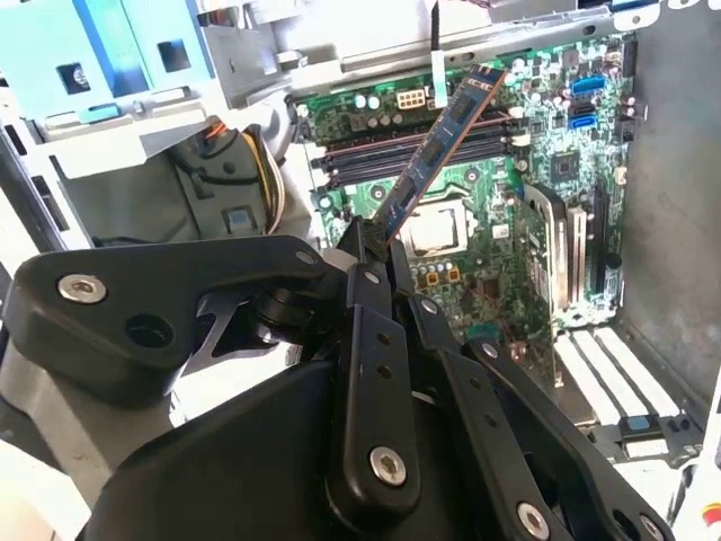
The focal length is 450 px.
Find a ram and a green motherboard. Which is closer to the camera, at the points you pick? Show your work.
Ram: at (441, 136), depth: about 14.8 cm
Green motherboard: at (496, 241), depth: about 37.6 cm
Depths: 14.8 < 37.6
Closer: ram
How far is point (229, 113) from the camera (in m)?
0.194
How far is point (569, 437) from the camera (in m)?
0.092
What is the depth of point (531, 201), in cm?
32.4
